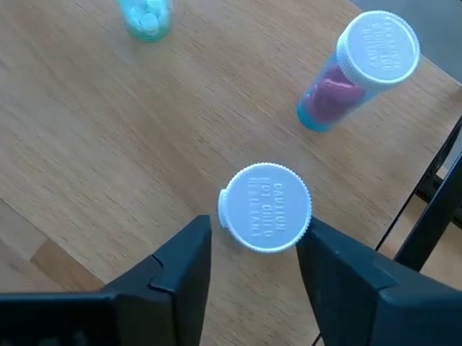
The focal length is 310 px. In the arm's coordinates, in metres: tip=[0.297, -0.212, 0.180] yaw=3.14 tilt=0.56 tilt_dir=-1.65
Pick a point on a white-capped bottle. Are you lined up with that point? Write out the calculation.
White-capped bottle: at (266, 206)
Going straight down, the gripper lands at: (258, 226)
Offset right in the picture ~ -0.001 m
Offset up in the picture ~ 0.005 m
Picture right, in the arm's axes = (cos(yaw), sin(yaw)) = (cos(3.14), sin(3.14)) = (-1.000, 0.002)
Picture up, in the arm's axes = (-sin(yaw), cos(yaw)) = (-0.002, -1.000)
Move = offset right * picture right + offset up * picture up = -0.001 * (-1.000, 0.002) + 0.005 * (-0.002, -1.000) = (0.001, -0.005) m
New position = tip + move = (0.297, -0.212) + (0.001, -0.005) = (0.298, -0.217) m
Length of the move = sqrt(0.001**2 + (-0.005)**2) = 0.005 m
Lined up (within 0.02 m)? 0.005 < 0.02, so yes
